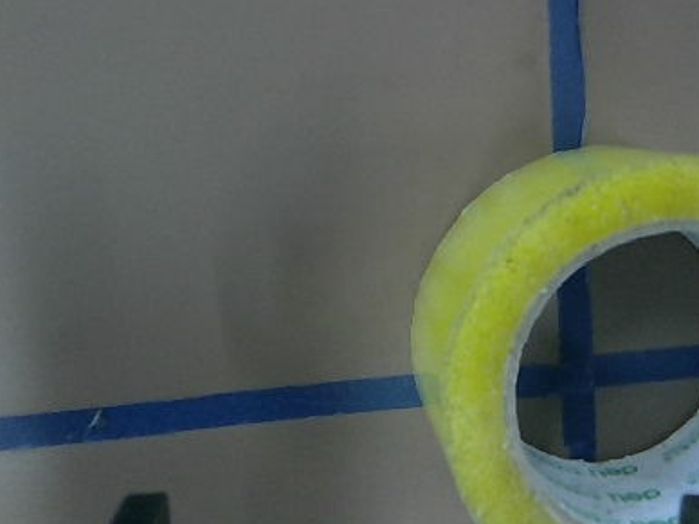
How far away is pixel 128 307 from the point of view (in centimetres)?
21.1

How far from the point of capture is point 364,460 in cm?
22.3

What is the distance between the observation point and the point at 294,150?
20.5cm

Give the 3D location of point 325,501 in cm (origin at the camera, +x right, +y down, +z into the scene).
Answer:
(-0.6, 6.3, 22.5)

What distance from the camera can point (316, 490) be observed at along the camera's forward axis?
224 mm

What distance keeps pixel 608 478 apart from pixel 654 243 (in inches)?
2.46

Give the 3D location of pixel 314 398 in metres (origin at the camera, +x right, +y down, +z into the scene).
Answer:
(-0.009, 0.035, 0.219)

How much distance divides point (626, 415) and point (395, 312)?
0.069 m

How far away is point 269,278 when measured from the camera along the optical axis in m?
0.212

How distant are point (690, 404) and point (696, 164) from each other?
0.086 metres

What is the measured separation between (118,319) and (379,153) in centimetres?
7.8

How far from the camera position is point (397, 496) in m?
0.226

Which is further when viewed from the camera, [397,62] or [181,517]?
[181,517]

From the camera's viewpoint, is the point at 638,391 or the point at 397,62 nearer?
the point at 397,62

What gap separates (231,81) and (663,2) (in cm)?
10.9

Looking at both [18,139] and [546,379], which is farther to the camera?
[546,379]

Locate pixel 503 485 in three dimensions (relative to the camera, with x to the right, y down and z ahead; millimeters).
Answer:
(32, 47, 177)

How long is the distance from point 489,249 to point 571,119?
5.4cm

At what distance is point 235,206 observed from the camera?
20.7cm

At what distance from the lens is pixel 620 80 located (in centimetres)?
20.7

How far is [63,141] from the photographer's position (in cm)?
20.2
